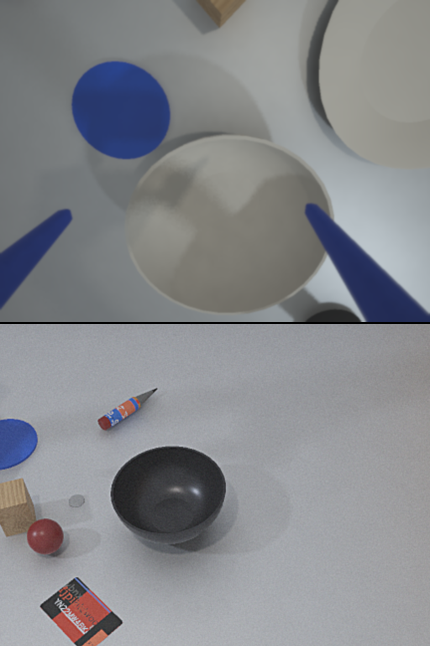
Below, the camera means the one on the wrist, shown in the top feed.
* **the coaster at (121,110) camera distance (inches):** 9.6
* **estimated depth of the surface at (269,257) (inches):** 10.7
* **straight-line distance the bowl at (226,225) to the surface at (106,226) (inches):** 5.5
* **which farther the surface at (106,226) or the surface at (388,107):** surface at (106,226)
